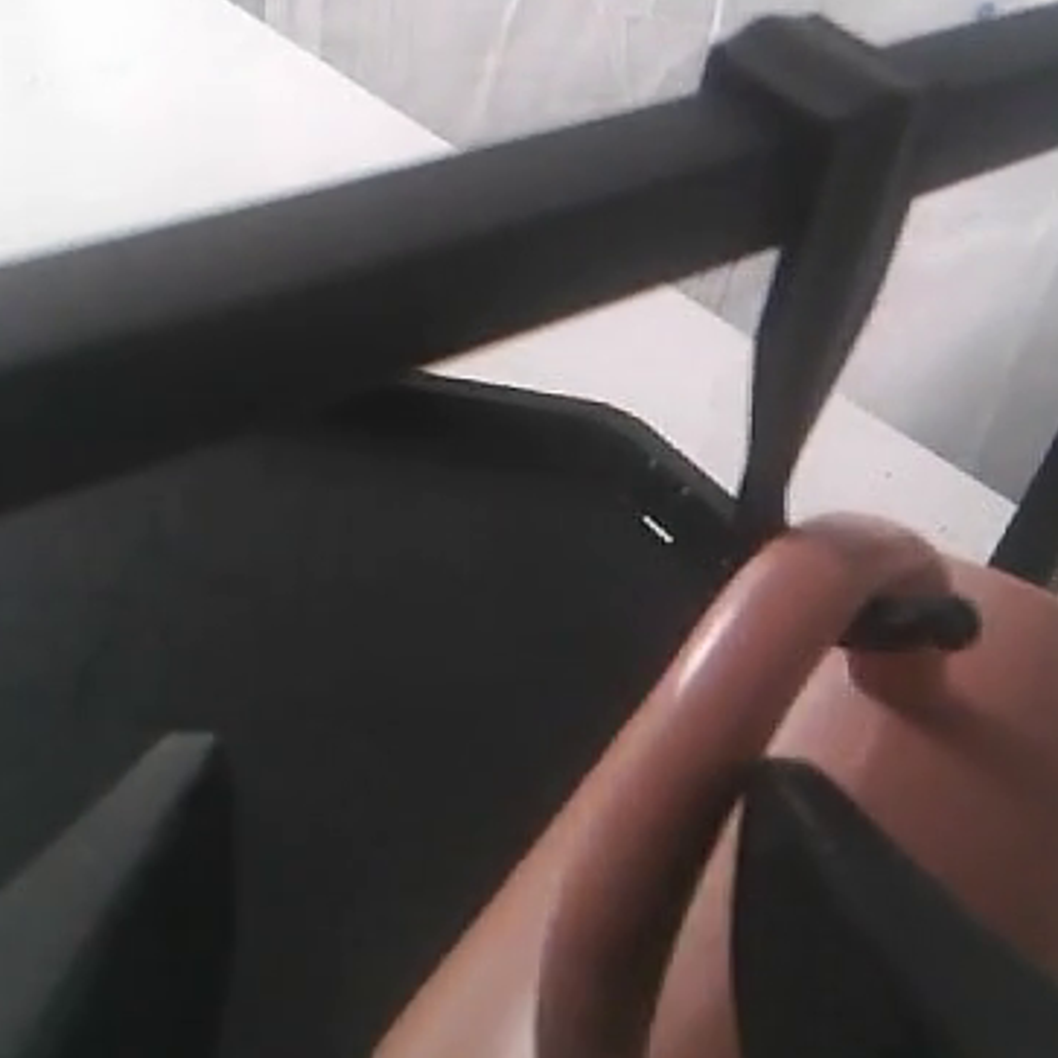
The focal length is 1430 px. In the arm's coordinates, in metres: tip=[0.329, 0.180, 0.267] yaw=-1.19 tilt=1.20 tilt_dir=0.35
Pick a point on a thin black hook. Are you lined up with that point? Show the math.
Thin black hook: at (907, 613)
Where the gripper would land, going straight down: below the picture
Offset right in the picture ~ 0.035 m
Offset up in the picture ~ 0.016 m
Picture right, in the arm's axes = (cos(yaw), sin(yaw)) = (cos(-1.19), sin(-1.19)) = (0.372, -0.928)
Picture up, in the arm's axes = (-sin(yaw), cos(yaw)) = (0.928, 0.372)
Move = offset right * picture right + offset up * picture up = 0.035 * (0.372, -0.928) + 0.016 * (0.928, 0.372) = (0.028, -0.027) m
New position = tip + move = (0.329, 0.180) + (0.028, -0.027) = (0.357, 0.153) m
Length of the move = sqrt(0.028**2 + (-0.027)**2) = 0.039 m
Lined up (within 0.02 m)? 0.039 >= 0.02, so no
